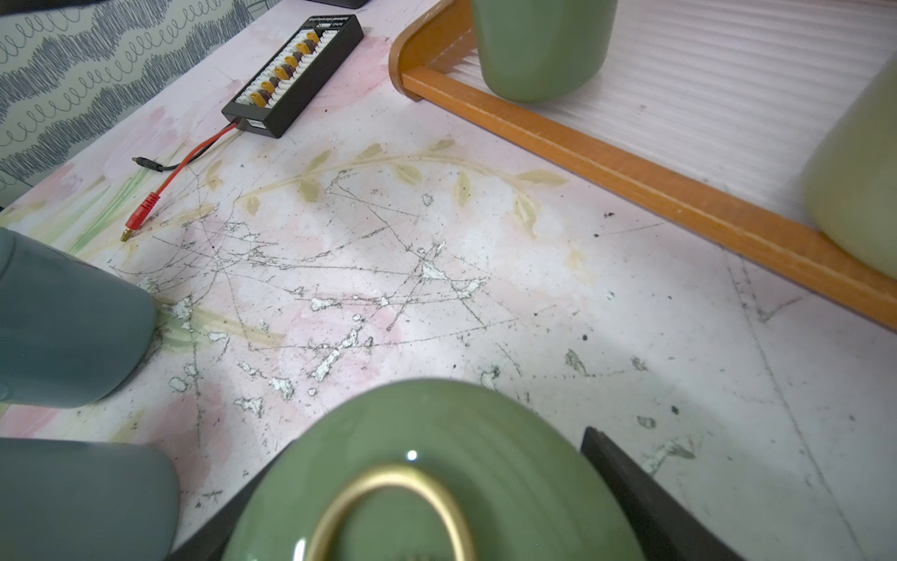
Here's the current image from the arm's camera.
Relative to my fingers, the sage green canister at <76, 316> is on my left.
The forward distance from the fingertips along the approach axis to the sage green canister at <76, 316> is 79 millimetres.
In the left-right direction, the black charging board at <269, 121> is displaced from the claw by 150 millimetres to the left.
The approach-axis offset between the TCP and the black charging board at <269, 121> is 227 millimetres.
